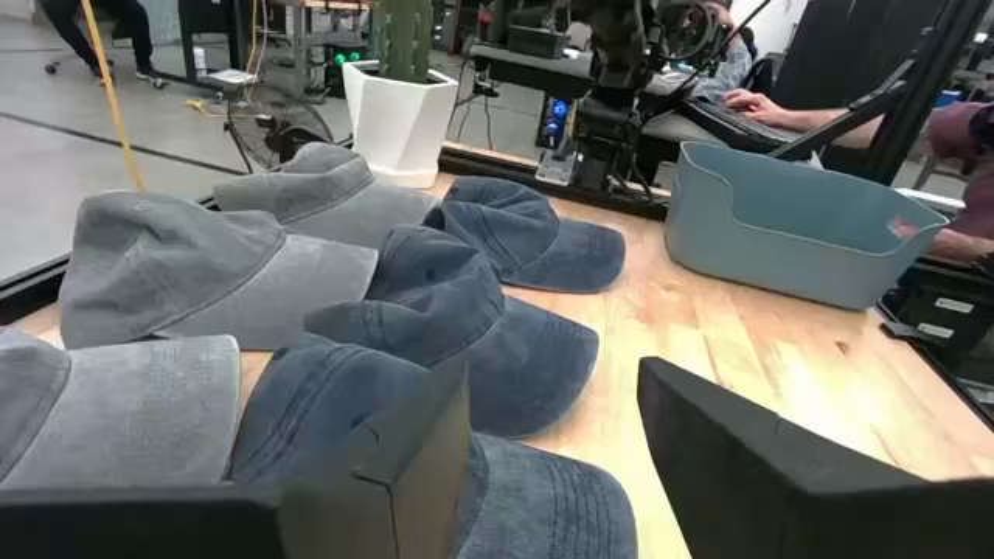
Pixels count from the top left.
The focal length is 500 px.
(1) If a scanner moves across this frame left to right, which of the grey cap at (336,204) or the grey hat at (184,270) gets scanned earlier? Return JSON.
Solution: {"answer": "the grey hat"}
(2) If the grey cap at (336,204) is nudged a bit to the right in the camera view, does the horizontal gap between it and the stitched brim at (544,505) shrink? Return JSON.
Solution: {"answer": "yes"}
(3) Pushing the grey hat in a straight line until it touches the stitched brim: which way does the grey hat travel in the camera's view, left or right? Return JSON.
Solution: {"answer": "right"}
